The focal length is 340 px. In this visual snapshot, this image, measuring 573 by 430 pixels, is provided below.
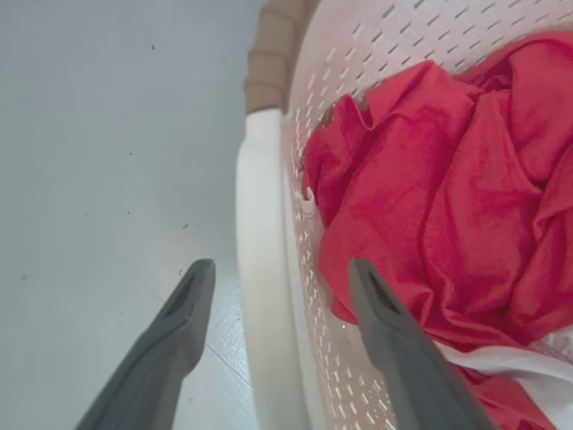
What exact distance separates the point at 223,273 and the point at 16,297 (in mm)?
150

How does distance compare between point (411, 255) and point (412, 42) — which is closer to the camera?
point (412, 42)

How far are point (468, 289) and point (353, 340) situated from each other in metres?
0.079

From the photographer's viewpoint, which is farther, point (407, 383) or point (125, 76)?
point (125, 76)

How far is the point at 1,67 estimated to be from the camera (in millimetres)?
226

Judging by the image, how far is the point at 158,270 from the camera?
23.4 cm

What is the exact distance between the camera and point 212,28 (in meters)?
0.224

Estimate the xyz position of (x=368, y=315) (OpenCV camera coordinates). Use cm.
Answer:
(2.0, 2.5, 8.3)

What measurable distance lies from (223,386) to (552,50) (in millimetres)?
282

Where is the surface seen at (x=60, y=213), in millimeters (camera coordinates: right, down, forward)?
(-157, -1, 232)

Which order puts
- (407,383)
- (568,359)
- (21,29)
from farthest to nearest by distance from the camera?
(21,29) > (568,359) > (407,383)

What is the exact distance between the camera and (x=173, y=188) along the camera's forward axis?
231 millimetres

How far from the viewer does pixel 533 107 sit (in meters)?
0.163

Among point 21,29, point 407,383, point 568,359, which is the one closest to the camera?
point 407,383

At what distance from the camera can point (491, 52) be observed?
7.16 inches

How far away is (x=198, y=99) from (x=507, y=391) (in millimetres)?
236

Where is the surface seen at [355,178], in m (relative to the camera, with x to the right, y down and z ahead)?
(0.041, -0.022, 0.200)

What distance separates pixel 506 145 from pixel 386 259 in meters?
0.084

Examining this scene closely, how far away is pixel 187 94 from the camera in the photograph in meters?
0.227

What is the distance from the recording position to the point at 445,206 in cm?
18.6

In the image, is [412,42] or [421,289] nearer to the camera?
[412,42]

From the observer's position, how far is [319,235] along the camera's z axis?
212mm

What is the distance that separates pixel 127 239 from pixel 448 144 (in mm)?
213
